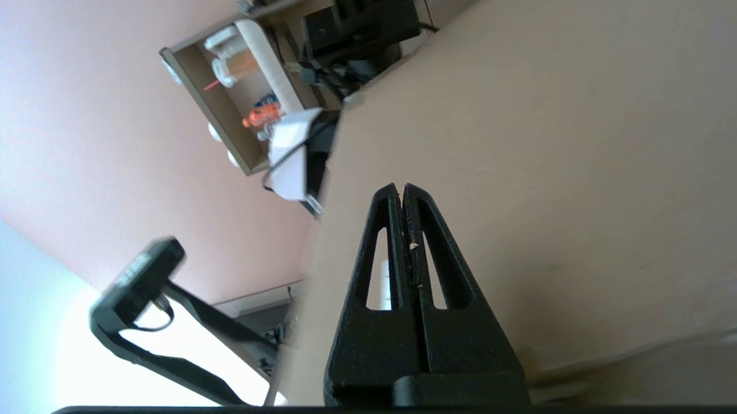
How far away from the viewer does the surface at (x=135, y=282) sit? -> The surface at (x=135, y=282) lies at roughly 32.4 cm from the camera.
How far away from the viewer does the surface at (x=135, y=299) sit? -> The surface at (x=135, y=299) lies at roughly 31.6 cm from the camera.
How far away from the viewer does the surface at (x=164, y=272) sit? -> The surface at (x=164, y=272) lies at roughly 34.3 cm from the camera.
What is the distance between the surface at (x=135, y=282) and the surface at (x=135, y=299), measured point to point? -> In the real scene, the surface at (x=135, y=282) and the surface at (x=135, y=299) are separated by 1.6 cm, point to point.
